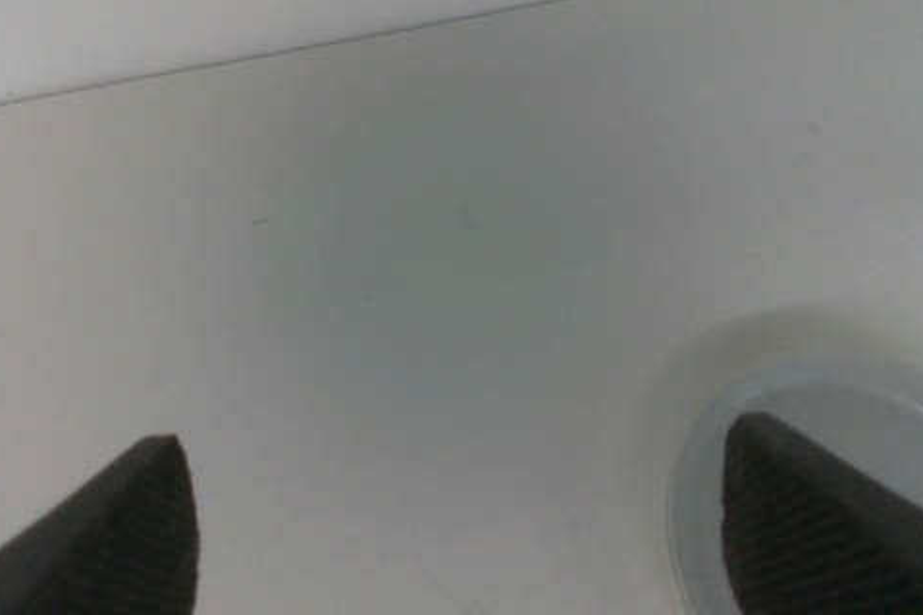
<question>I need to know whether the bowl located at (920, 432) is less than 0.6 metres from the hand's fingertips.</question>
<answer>yes</answer>
